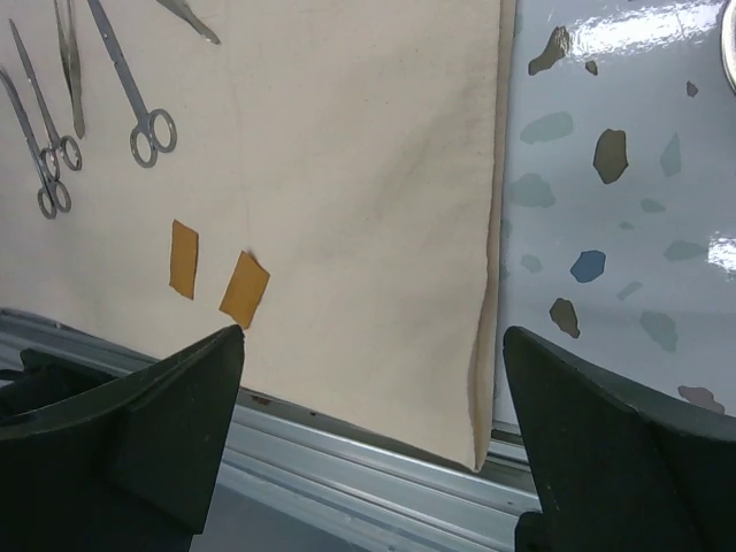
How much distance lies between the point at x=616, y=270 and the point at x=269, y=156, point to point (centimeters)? Straight line: 18.8cm.
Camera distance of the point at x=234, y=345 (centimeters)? I'd estimate 13.9cm.
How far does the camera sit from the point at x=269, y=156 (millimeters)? 258mm or so.
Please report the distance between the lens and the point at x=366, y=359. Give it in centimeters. 26.4cm, roughly.
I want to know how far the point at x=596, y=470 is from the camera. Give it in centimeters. Estimated at 8.8cm.
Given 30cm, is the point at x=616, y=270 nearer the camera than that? yes
